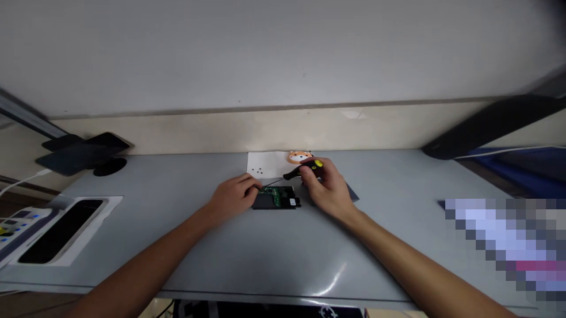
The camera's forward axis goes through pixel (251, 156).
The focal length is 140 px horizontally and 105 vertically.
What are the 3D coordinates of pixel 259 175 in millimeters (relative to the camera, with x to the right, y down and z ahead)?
(21, 70, 377)

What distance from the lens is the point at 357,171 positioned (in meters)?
0.401

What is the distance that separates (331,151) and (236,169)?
29.7cm

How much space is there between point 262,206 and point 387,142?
0.435 m

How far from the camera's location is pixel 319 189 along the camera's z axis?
0.760ft

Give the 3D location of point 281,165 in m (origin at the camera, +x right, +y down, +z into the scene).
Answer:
(0.087, 0.036, 0.394)

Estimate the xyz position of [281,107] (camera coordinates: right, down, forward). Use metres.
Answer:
(0.070, -0.147, 0.319)

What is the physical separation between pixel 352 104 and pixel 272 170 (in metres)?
0.276

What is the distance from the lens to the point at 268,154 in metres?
0.434

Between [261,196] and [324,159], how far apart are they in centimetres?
17.8

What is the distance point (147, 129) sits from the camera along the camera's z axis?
377 millimetres

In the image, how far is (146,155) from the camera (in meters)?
0.466

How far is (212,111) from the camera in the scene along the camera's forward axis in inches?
13.07

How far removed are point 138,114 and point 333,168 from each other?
0.468m

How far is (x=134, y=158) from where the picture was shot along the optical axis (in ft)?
1.542

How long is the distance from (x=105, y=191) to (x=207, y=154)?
30.2 cm

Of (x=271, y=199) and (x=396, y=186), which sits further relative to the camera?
(x=396, y=186)

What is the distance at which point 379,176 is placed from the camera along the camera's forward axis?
1.282 ft

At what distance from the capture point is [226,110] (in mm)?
332
